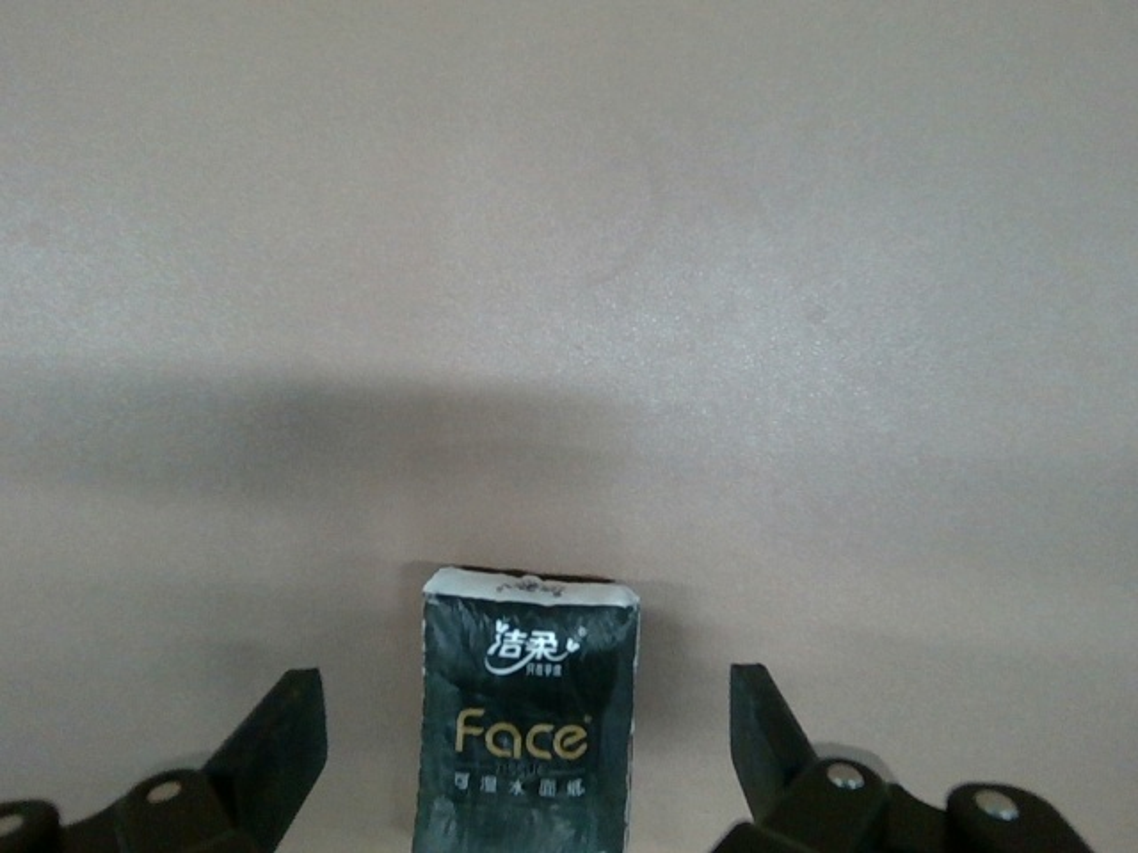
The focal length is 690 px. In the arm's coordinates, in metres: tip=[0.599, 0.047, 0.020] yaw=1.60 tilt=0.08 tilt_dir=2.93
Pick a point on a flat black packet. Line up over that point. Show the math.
Flat black packet: at (525, 720)
Going straight down, the gripper lands at: (527, 679)
Offset right in the image ~ 0.000 m
Offset up in the image ~ -0.009 m
Image right, in the arm's axes = (cos(yaw), sin(yaw)) = (cos(1.60), sin(1.60)) = (-0.029, 1.000)
Image up, in the arm's axes = (-sin(yaw), cos(yaw)) = (-1.000, -0.029)
Move = offset right * image right + offset up * image up = 0.000 * (-0.029, 1.000) + (-0.009) * (-1.000, -0.029) = (0.009, 0.000) m
Target = tip + move = (0.599, 0.047) + (0.009, 0.000) = (0.608, 0.047) m
Length of the move = sqrt(0.009**2 + 0.000**2) = 0.009 m
Already lined up (within 0.02 m)? 0.009 < 0.02, so yes
